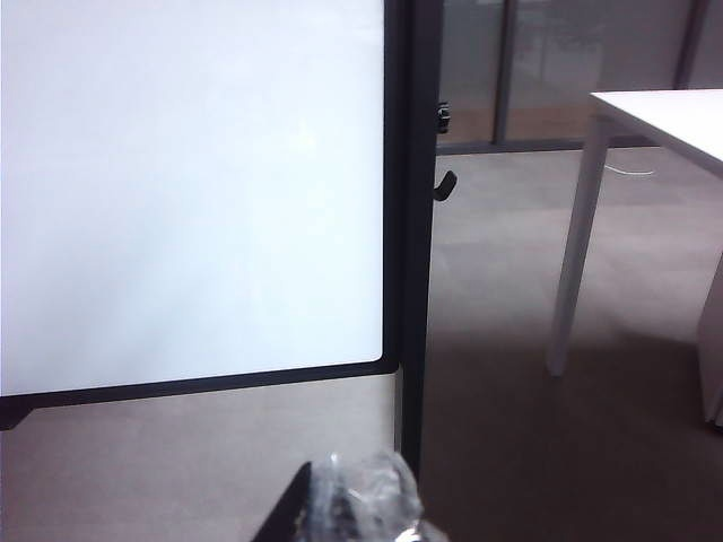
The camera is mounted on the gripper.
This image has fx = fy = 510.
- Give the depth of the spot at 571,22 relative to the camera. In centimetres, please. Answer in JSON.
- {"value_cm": 291.8}
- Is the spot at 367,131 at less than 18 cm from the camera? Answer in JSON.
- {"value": false}
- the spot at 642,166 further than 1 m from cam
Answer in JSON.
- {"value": true}
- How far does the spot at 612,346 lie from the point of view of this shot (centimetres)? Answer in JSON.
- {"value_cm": 157.3}
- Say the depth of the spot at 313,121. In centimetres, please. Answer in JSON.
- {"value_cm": 37.6}
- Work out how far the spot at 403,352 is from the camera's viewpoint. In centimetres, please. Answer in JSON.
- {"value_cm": 47.9}
